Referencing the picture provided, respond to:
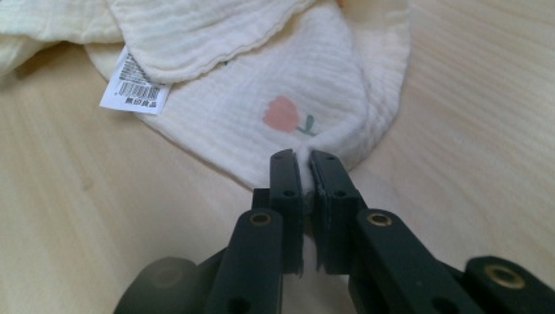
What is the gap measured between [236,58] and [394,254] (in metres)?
0.117

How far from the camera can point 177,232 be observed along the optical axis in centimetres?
11.1

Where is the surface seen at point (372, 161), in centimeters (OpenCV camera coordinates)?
(3.7, 0.2, 11.0)

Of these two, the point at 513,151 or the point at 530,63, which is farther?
the point at 530,63

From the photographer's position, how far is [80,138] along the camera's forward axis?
0.139m

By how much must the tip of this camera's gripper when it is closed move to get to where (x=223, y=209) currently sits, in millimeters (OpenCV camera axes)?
(-30, 15, 1)

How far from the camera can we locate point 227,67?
0.138 m

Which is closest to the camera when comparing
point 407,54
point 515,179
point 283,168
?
point 283,168

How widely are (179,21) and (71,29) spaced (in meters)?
0.066

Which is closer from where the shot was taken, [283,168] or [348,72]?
[283,168]

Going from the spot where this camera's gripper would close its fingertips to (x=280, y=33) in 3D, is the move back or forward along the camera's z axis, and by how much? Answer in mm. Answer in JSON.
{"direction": "forward", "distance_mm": 36}

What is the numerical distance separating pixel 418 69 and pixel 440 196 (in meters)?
0.064

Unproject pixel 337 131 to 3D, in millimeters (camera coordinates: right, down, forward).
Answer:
(21, -9, 100)

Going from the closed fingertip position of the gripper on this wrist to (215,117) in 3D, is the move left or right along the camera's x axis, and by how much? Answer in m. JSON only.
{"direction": "left", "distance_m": 0.035}

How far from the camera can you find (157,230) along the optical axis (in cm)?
11.2

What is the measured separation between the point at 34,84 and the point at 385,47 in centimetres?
19.2

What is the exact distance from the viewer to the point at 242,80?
5.14 inches

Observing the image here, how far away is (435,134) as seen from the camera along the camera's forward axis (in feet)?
0.398

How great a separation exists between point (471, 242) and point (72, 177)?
0.165m

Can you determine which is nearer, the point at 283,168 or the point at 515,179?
the point at 283,168

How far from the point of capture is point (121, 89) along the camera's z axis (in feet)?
0.439

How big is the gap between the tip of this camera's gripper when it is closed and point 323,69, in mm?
44

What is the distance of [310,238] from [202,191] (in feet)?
0.171

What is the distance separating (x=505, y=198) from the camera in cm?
10.5

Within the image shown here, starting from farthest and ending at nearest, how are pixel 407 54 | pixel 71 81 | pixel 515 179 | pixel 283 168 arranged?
pixel 71 81
pixel 407 54
pixel 515 179
pixel 283 168

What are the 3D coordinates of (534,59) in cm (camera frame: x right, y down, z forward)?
(12.3, -4.6, 13.5)

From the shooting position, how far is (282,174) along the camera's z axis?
0.273 feet
